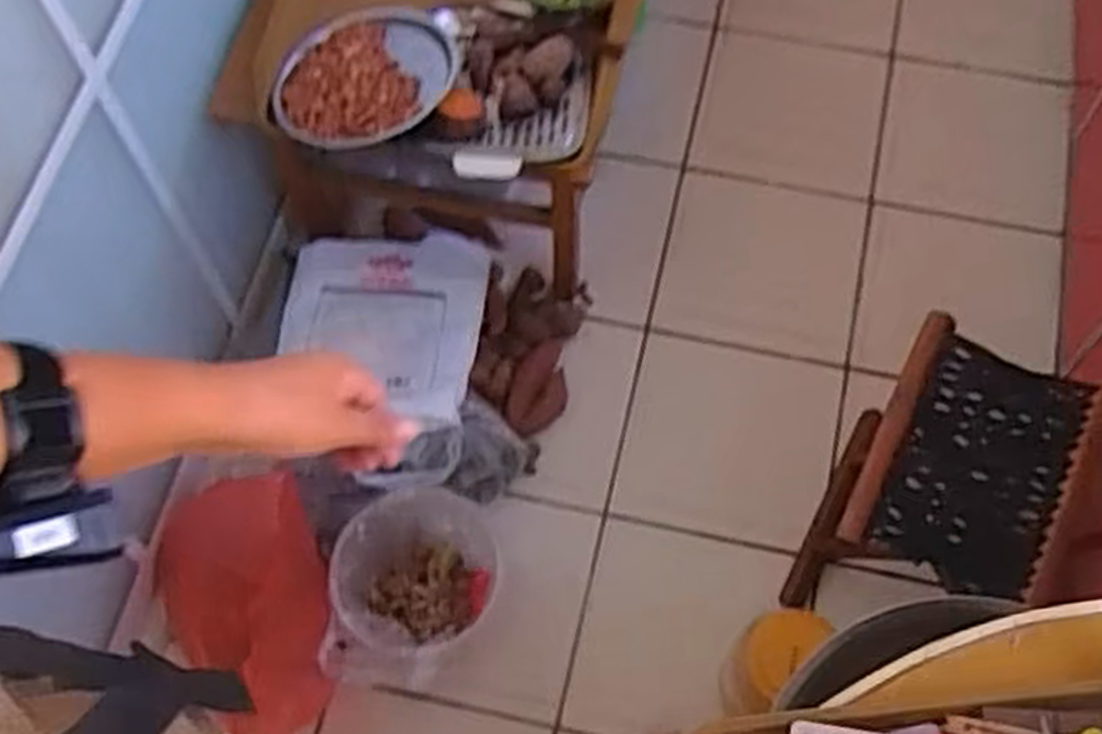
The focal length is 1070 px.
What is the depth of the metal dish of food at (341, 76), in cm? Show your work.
Edges: (276, 80), (456, 80)
True span ≈ 21.6 cm
Apparent span = 456 − 276 = 180 px
Depth = focal length × true span ÷ apparent span = 1070 × 21.6 ÷ 180 = 128.4 cm
